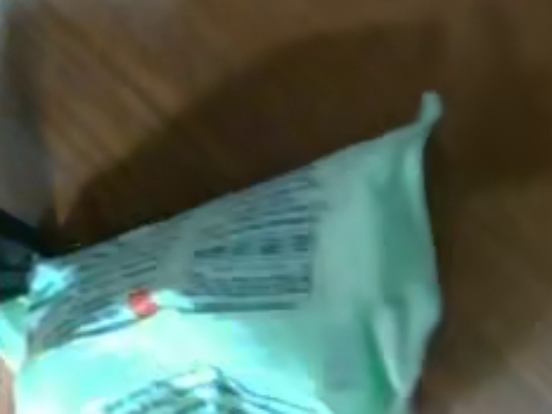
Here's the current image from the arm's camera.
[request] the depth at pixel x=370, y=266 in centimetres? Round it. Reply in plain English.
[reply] Around 12 centimeters.
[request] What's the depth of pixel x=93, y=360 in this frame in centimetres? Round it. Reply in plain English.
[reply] Estimated at 14 centimeters.
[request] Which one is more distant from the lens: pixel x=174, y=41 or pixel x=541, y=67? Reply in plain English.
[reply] I think pixel x=174, y=41.
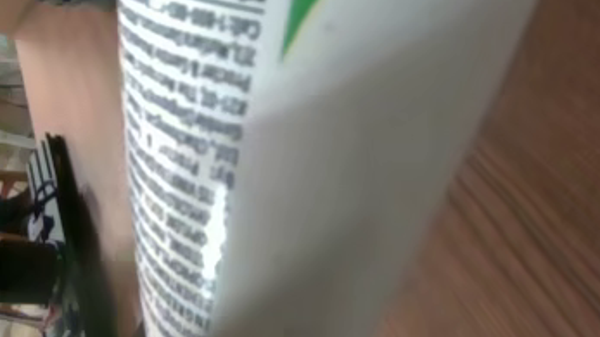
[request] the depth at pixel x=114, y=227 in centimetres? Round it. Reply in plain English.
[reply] Around 55 centimeters.
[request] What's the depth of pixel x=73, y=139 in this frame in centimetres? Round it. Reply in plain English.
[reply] Estimated at 65 centimeters.
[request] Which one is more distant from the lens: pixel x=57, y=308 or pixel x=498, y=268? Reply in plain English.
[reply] I think pixel x=57, y=308.
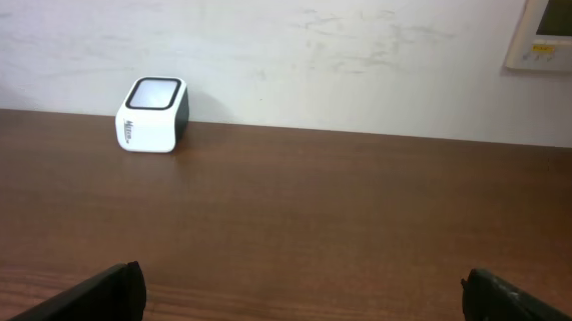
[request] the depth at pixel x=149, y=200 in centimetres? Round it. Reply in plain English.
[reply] Around 41 centimeters.
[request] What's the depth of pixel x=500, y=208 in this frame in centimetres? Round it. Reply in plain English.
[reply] Estimated at 43 centimeters.
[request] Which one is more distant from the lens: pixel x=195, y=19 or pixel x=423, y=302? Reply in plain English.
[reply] I think pixel x=195, y=19.
